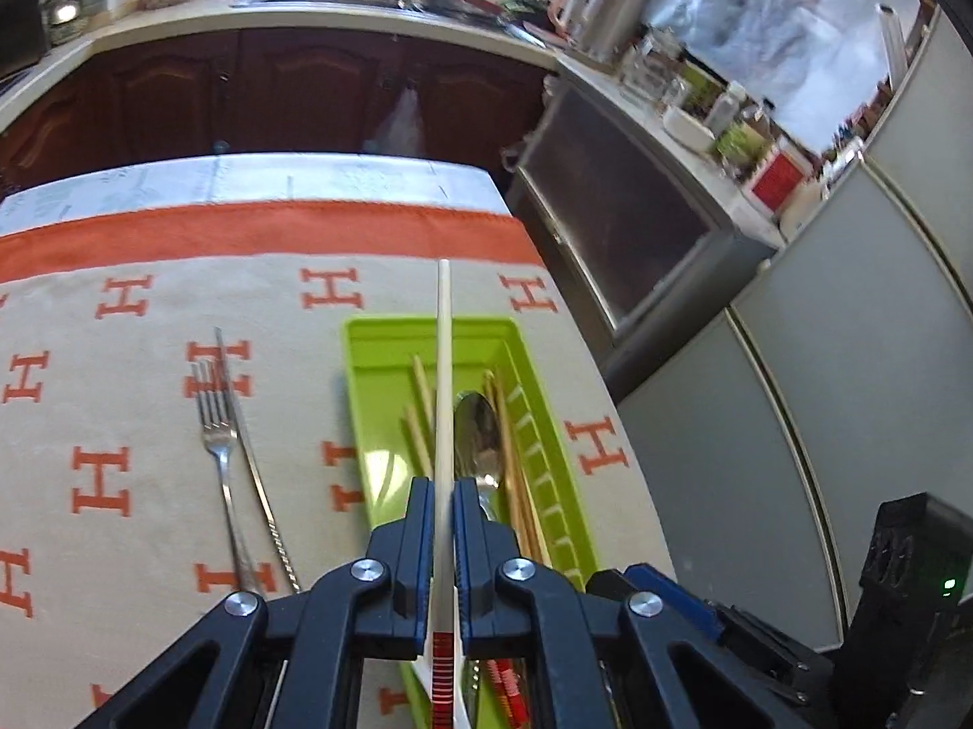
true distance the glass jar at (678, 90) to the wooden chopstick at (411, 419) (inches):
36
